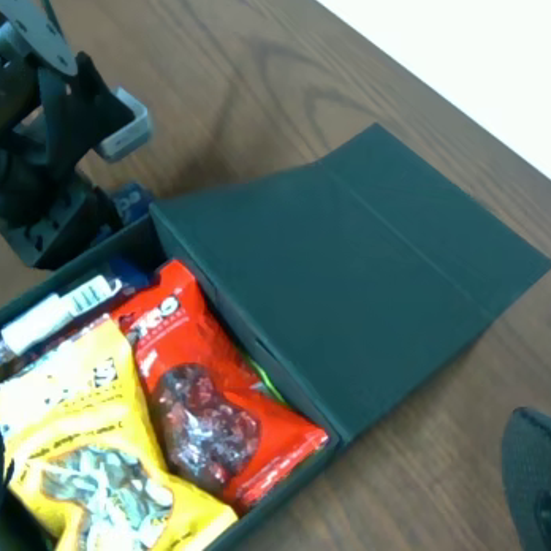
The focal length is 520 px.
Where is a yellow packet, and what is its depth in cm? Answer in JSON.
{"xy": [95, 486], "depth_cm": 29.0}
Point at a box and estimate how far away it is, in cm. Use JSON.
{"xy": [360, 268], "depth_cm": 38.7}
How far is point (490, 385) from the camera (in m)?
0.37
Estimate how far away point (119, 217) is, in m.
0.39
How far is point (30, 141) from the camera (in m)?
0.32
